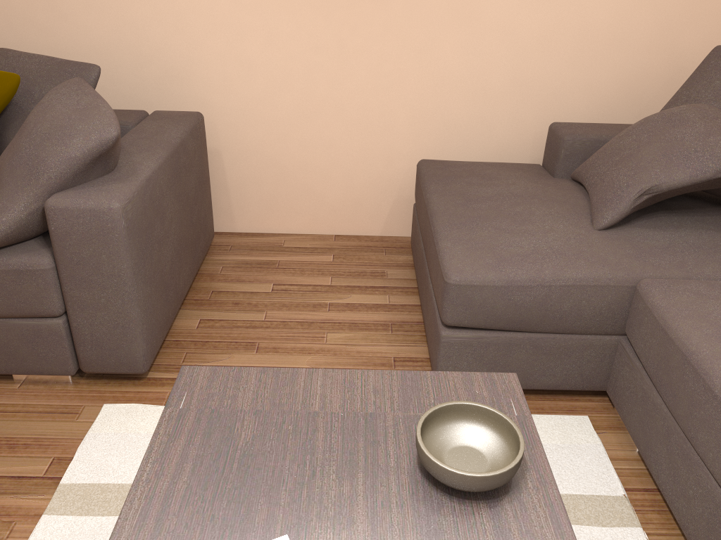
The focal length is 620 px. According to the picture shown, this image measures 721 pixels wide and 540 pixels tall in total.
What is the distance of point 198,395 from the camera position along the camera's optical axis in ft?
4.88

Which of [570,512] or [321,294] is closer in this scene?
[570,512]

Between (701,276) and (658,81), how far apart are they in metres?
1.55

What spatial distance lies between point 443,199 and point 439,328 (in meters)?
0.66

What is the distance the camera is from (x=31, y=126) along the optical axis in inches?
86.4

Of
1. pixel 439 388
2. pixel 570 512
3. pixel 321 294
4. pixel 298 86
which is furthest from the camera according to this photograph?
pixel 298 86

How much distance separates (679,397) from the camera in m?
1.80

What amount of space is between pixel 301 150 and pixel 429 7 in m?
0.99

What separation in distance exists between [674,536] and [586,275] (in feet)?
2.73

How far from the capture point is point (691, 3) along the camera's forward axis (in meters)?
3.08

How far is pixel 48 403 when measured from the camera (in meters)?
2.29

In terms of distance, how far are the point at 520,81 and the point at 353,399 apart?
234 centimetres

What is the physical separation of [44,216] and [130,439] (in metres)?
0.82

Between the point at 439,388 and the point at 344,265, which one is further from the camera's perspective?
the point at 344,265

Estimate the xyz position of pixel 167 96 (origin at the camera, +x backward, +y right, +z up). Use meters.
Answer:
(-3.29, -1.02, 0.91)

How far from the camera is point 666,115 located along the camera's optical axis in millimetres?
2522

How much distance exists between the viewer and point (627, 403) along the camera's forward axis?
2159 mm

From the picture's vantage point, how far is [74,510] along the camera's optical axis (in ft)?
6.10

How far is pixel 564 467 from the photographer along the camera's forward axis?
207cm

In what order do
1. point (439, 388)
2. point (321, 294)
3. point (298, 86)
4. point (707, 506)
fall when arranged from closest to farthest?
1. point (439, 388)
2. point (707, 506)
3. point (321, 294)
4. point (298, 86)

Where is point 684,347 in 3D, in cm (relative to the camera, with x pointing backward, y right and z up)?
(-179, 93, -22)

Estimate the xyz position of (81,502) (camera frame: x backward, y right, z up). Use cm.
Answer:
(-189, -84, -70)
